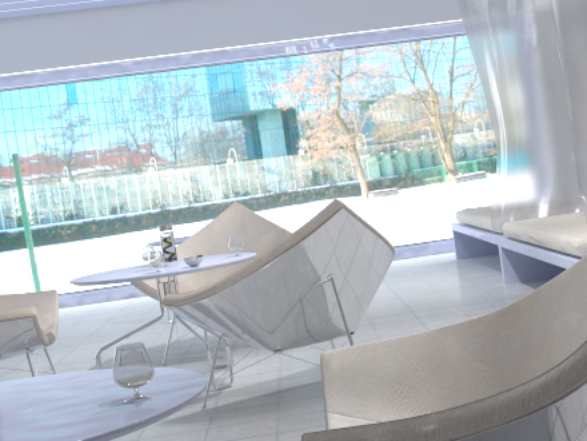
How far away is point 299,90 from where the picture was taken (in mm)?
11937

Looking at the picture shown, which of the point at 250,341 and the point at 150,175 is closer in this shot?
the point at 250,341

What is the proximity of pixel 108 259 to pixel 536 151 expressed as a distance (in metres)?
5.74

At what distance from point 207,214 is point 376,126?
191 centimetres

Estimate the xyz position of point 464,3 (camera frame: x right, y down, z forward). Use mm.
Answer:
(1075, -1364, 7364)

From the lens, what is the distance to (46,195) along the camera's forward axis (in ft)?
39.2

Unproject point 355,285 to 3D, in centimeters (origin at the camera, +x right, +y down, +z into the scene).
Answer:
(24, 25, 457)

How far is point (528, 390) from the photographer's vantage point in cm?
181

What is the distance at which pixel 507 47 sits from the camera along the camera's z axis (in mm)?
7372

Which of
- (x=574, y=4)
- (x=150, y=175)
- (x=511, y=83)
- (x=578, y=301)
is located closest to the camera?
(x=578, y=301)

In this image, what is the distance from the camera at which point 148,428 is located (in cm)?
453

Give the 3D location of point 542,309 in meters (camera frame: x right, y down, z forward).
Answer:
(0.53, 0.19, 2.49)

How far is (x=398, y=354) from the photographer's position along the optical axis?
2.62m

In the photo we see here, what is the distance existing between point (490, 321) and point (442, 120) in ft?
31.1

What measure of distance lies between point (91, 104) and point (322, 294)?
7.86 meters

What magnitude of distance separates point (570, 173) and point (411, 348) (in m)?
5.04

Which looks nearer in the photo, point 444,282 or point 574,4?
point 574,4

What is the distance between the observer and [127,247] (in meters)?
12.0

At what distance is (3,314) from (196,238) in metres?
1.74

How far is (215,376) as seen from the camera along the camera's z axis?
18.1ft

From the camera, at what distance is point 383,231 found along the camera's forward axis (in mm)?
11988

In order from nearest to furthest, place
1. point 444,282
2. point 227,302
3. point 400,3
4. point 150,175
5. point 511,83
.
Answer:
point 227,302
point 511,83
point 444,282
point 400,3
point 150,175

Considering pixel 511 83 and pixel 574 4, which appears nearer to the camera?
pixel 574 4
